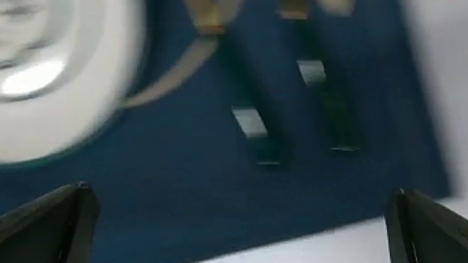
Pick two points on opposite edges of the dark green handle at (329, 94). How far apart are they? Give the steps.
True size ≈ 8.1 cm
Opposite edges: (297, 18), (353, 151)
Size in the image = √((353 - 297)² + (151 - 18)²) = 144 px
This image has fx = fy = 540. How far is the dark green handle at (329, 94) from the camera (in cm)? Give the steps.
Distance from the camera = focal length × true size / size in the image = 540 × 8.1 / 144 = 30.4 cm
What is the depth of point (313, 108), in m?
0.305
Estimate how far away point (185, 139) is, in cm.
31.7
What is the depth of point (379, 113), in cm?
30.1
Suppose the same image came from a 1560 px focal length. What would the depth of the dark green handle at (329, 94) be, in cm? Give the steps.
Distance from the camera = focal length × true size / size in the image = 1560 × 8.1 / 144 = 87.8 cm
